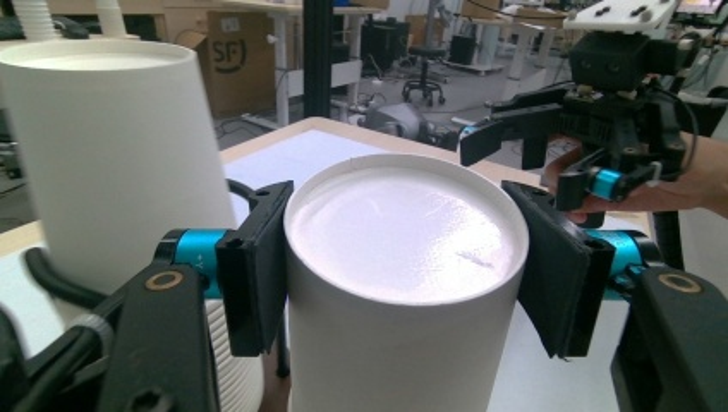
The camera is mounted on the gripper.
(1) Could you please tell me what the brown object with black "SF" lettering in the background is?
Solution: A cardboard box
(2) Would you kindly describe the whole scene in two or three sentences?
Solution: A black gripper with blue parts holds a white, cup-like object between its two jaws above a table, with another tall white object of similar shape on the left. On the right, a person's arm is next to a second black gripper device. The background is a cluttered workspace with desks, a wheeled stool and a cardboard box.
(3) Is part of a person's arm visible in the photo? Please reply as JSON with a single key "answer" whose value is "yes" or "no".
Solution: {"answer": "yes"}
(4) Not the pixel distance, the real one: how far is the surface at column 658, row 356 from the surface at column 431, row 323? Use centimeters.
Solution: I get 3.5 cm.
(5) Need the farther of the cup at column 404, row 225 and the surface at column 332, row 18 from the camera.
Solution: The surface at column 332, row 18 is further away.
